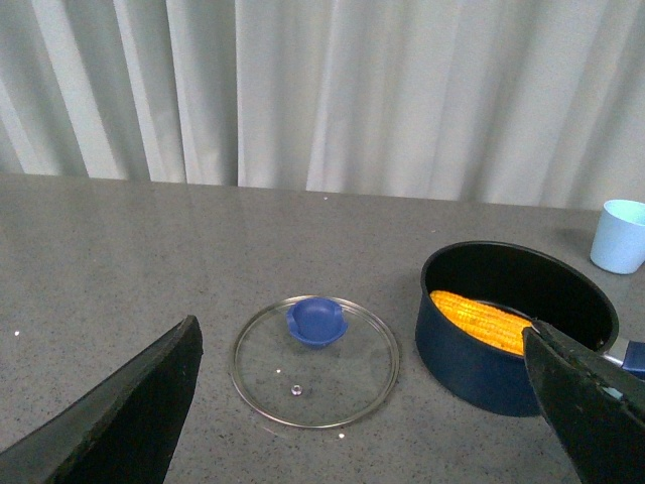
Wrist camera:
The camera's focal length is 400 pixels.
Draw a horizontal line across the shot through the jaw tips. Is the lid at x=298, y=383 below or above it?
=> The lid at x=298, y=383 appears below the jaw tips in the shot.
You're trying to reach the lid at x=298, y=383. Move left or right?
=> I'd say left.
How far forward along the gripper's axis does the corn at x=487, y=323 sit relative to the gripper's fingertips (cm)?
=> Roughly 22.3 centimeters.
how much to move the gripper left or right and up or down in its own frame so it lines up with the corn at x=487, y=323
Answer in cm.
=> The in-plane displacement from the gripper axis to the corn at x=487, y=323 amounts to 15.2 centimeters to the right and 18.8 centimeters down.
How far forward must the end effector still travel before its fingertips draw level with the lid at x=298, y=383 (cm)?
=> Estimated 18.8 centimeters.
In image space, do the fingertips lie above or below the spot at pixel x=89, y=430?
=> In the picture, the fingertips are above the spot at pixel x=89, y=430.
